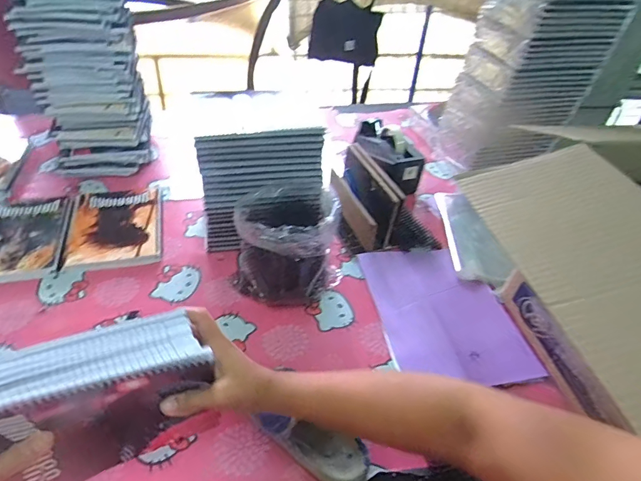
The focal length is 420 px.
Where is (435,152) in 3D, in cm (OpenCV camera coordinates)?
(28.2, -21.5, 104.2)

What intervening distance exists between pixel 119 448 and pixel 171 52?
5.175ft

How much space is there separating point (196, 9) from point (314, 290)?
1390 mm

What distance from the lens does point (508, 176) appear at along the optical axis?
0.529 meters

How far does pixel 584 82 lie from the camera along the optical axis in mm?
797

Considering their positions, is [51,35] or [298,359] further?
[51,35]

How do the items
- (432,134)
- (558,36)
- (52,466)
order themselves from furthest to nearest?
1. (432,134)
2. (558,36)
3. (52,466)

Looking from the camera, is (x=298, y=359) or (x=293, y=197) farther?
(x=293, y=197)

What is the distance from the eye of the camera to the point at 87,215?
2.528ft

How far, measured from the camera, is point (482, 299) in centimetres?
71.3

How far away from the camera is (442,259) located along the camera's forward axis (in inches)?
30.89

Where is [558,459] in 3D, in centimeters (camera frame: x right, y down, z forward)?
(16.0, 14.8, 29.0)

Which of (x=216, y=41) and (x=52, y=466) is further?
(x=216, y=41)

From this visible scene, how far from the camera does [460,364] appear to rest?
62.0cm

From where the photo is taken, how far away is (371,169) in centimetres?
79.9

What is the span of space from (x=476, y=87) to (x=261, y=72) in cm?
110.5

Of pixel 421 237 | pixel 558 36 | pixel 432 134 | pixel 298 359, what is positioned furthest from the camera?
pixel 432 134

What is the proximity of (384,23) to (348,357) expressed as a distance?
5.309 feet

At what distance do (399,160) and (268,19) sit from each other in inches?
42.74

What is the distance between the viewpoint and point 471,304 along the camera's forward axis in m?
0.701

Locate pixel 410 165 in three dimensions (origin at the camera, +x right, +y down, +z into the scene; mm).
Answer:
(185, -156, 878)

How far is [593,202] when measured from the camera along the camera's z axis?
1.545 feet

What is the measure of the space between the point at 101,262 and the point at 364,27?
145.4 cm
